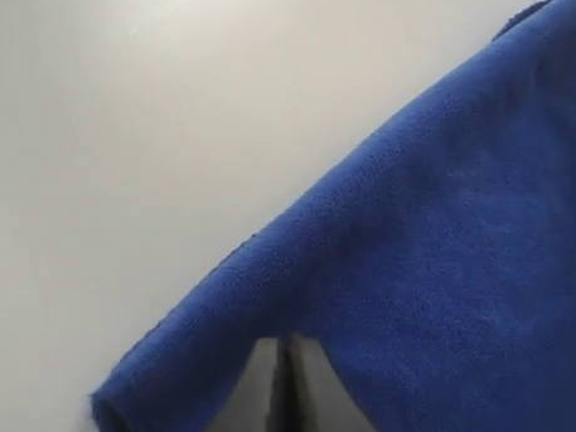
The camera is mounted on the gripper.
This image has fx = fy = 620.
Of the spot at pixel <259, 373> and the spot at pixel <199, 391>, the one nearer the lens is the spot at pixel <259, 373>.
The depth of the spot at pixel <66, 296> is 0.185 meters.
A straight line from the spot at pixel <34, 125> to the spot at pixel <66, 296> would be 0.058 meters long.
